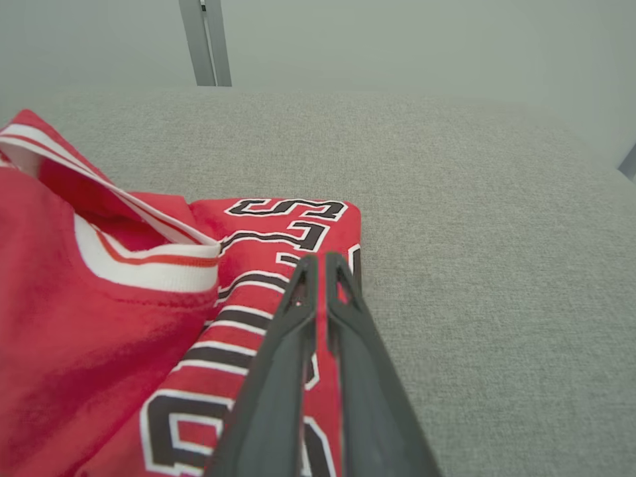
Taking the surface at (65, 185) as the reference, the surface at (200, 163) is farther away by 109 millimetres.
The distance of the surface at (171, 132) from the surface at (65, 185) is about 161 millimetres.
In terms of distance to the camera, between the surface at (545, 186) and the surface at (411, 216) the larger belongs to the surface at (545, 186).
